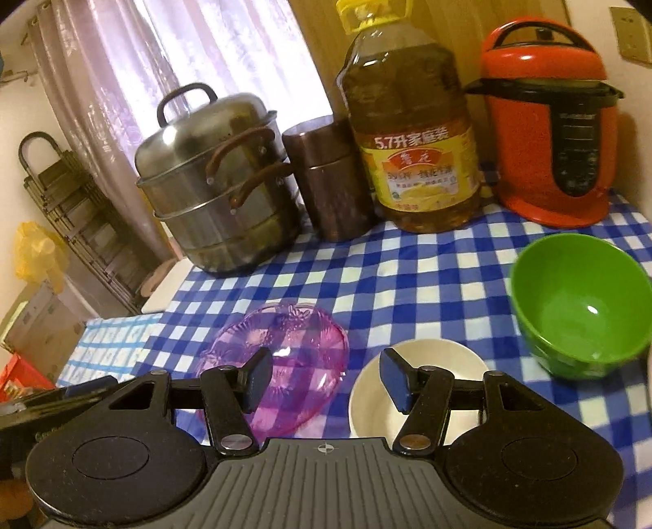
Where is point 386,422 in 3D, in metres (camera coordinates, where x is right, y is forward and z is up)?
(0.056, 0.249, -0.127)

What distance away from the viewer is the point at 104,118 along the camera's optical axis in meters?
1.32

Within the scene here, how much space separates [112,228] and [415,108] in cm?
233.6

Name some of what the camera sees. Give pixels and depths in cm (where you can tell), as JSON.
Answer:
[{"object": "red cooker", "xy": [550, 122], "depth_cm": 24.5}, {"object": "white bowl", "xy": [428, 362]}, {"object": "green bowl", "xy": [579, 301], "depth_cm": 23.3}, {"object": "oil bottle", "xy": [412, 134], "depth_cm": 33.0}, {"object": "copper canister", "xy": [330, 179], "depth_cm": 44.8}, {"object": "steel steamer pot", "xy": [220, 195], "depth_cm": 42.7}]

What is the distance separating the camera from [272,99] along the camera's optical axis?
1244mm

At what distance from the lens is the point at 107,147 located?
1470 millimetres

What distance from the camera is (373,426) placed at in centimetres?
23.6

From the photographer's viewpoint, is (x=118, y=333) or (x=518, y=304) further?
(x=118, y=333)

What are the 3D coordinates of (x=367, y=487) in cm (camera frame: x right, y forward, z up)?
(0.8, 4.5, -3.7)

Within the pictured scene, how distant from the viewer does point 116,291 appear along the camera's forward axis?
178.9cm

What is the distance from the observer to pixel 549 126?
0.822 feet

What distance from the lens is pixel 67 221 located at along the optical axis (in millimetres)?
1495

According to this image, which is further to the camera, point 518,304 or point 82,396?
point 518,304

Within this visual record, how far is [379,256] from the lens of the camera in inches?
17.29

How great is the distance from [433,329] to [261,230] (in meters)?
0.32

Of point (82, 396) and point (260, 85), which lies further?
point (260, 85)

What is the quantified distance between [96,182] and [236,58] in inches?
57.44

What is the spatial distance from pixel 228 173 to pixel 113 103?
166.1 centimetres
